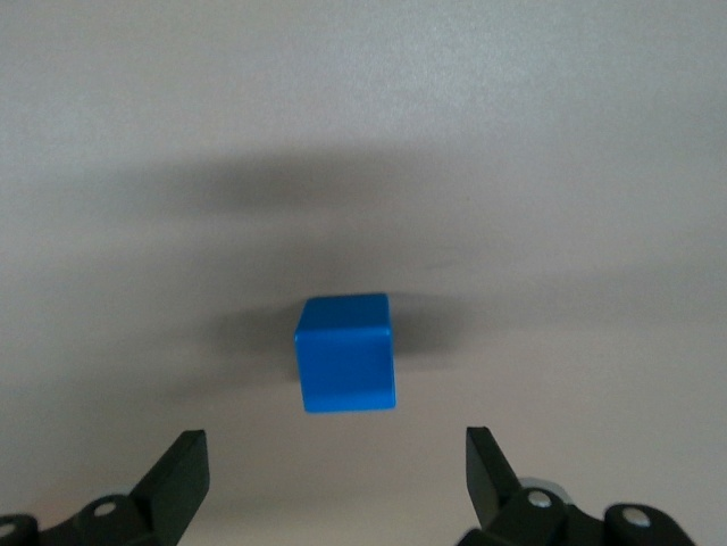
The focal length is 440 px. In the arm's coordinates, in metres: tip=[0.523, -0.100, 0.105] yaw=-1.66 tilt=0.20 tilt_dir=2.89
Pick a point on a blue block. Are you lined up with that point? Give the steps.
Blue block: pixel (347, 354)
Spot straight below the gripper: (347, 355)
Gap right in the picture: about 0.000 m
Gap up in the picture: about 0.000 m
Picture right, in the arm's axes = (cos(yaw), sin(yaw)) = (cos(-1.66), sin(-1.66)) = (-0.089, -0.996)
Picture up, in the arm's axes = (-sin(yaw), cos(yaw)) = (0.996, -0.089)
Move = gap right * picture right + gap up * picture up = 0.000 * (-0.089, -0.996) + 0.000 * (0.996, -0.089) = (0.000, 0.000) m
New position = tip + move = (0.523, -0.100) + (0.000, 0.000) = (0.523, -0.100) m
Distance to move = sqrt(0.000^2 + 0.000^2) = 0.000 m
Lined up (within 0.02 m)? 0.000 < 0.02, so yes
